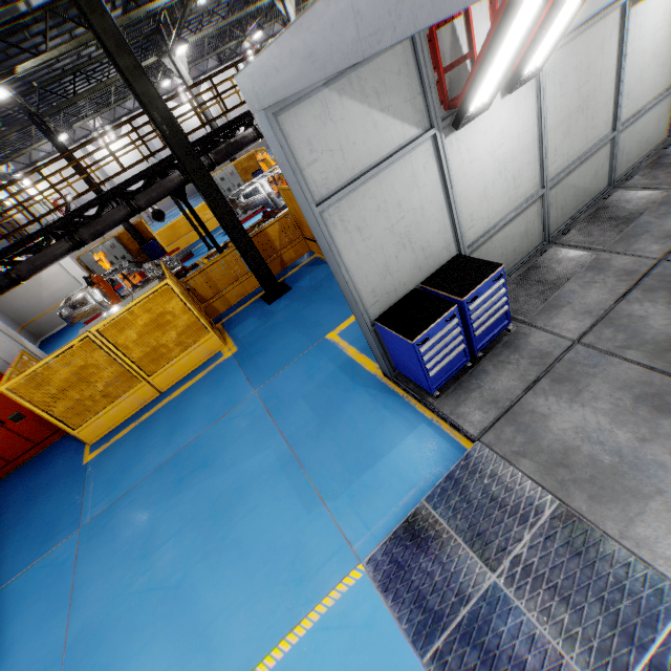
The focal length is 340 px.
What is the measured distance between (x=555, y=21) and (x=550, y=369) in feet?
13.0

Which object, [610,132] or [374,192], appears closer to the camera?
[374,192]

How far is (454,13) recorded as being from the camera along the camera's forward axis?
4.37ft

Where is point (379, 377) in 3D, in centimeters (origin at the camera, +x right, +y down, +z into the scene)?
(76, 75, 589)

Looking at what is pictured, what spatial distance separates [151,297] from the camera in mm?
7688

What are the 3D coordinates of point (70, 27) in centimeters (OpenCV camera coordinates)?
(-1021, -1187, 1295)

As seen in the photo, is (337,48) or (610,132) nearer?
(337,48)

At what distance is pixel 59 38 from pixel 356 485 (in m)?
19.7

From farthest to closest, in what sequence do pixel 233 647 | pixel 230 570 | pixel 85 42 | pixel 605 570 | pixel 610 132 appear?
pixel 85 42
pixel 610 132
pixel 230 570
pixel 233 647
pixel 605 570

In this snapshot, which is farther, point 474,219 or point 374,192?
point 474,219

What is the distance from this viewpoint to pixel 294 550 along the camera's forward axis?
4332 mm

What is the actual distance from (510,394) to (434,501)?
67.1 inches

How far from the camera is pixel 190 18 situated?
19.2m

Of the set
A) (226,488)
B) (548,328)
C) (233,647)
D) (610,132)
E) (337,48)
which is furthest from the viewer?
(610,132)

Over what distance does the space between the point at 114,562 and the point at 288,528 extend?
3166 mm

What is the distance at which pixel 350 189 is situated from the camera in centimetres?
390

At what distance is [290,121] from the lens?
133 inches

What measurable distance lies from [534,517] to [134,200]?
510 inches

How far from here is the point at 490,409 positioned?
4398 millimetres

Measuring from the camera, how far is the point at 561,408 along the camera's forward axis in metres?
4.04

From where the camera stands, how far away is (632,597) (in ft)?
9.04

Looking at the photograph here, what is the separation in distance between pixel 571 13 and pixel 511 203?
7.36ft

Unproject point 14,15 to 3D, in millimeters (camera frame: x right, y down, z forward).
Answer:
(-9922, -9890, 10359)
